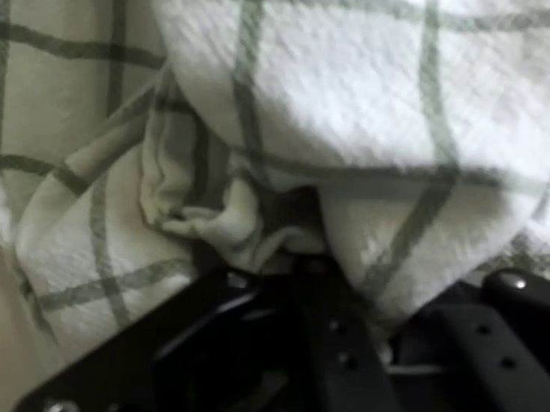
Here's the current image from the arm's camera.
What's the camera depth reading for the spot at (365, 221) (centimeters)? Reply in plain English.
The distance from the camera to the spot at (365, 221) comes out to 11.6 centimetres.
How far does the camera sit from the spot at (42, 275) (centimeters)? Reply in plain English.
The spot at (42, 275) is at a depth of 12.9 centimetres.
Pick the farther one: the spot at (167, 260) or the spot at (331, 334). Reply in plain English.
As for the spot at (167, 260) and the spot at (331, 334), the farther away is the spot at (167, 260).
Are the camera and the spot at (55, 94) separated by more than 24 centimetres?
No
